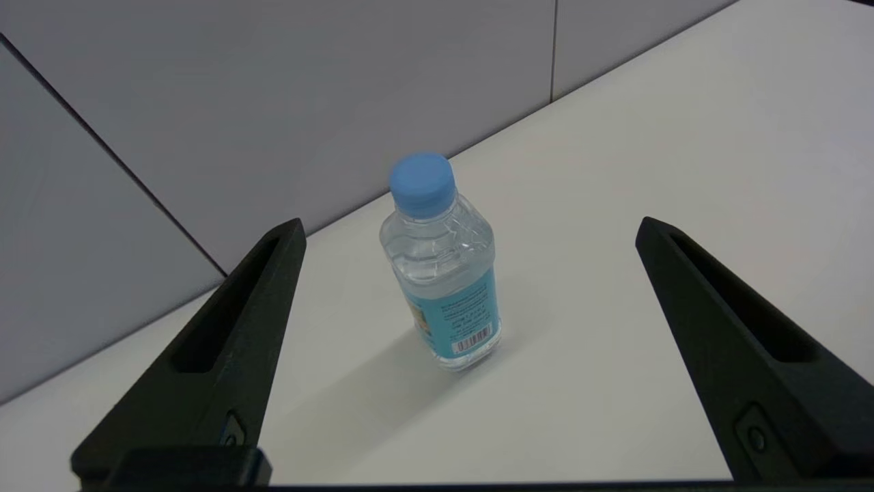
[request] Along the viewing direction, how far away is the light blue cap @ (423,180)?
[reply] 8.6 inches
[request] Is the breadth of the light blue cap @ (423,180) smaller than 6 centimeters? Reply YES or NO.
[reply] YES
